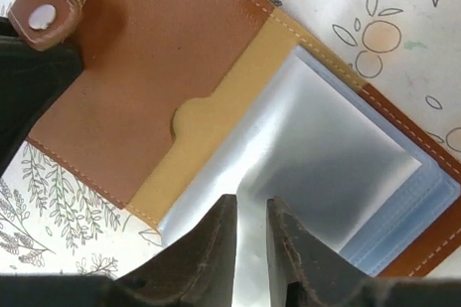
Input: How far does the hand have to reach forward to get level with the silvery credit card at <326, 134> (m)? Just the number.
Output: 0.016
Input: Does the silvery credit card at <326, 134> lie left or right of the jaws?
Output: right
